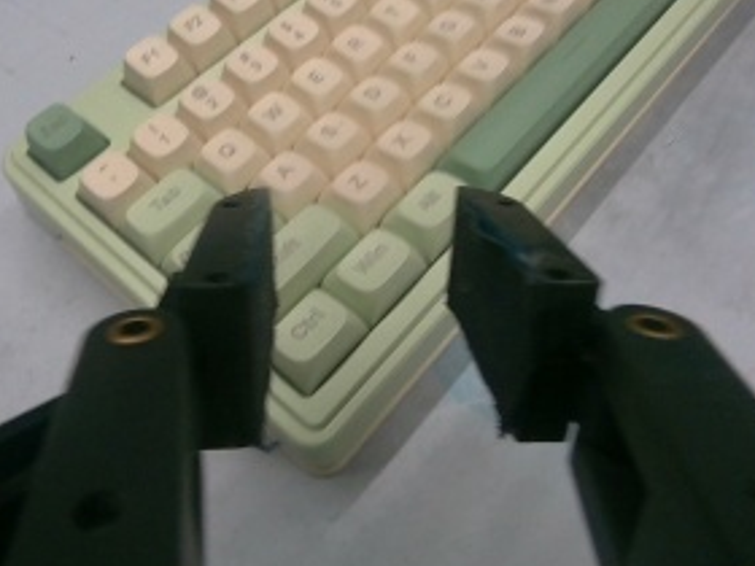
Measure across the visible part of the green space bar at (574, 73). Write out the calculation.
True span ≈ 1.6 cm
Opposite edges: (551, 50), (590, 88)
Apparent span = √((590 - 551)² + (88 - 50)²) = 54 px
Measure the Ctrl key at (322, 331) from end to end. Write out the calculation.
True span ≈ 2.2 cm
Opposite edges: (281, 373), (346, 308)
Apparent span = √((346 - 281)² + (373 - 308)²) = 92 px
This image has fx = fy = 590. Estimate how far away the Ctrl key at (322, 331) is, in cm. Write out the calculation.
Depth = focal length × true span / apparent span = 590 × 2.2 / 92 = 14.1 cm
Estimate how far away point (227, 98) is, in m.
0.177
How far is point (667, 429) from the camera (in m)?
0.061
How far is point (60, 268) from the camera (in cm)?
19.5
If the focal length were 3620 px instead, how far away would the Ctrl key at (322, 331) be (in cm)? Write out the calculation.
Depth = focal length × true span / apparent span = 3620 × 2.2 / 92 = 86.6 cm
